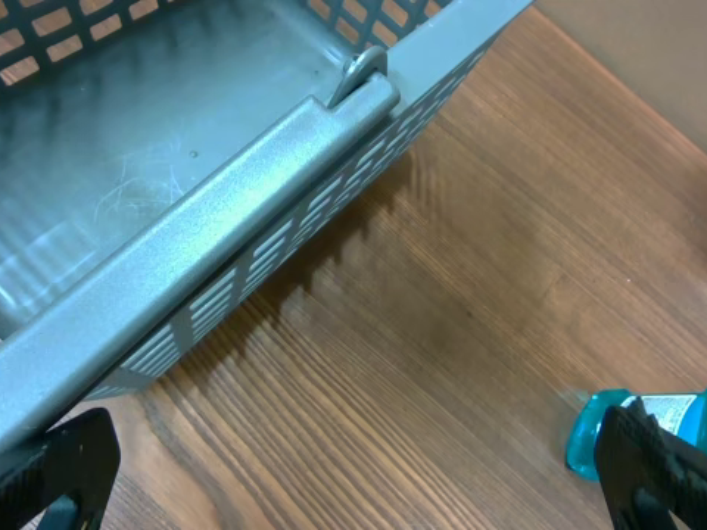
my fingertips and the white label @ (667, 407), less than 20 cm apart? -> Nope.
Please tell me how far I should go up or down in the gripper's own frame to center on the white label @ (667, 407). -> 16.2 cm down.
